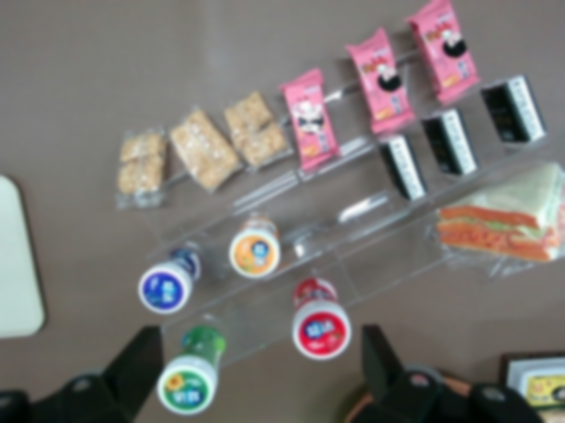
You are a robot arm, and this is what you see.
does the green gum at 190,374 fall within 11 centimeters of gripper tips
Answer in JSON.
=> {"result": false}
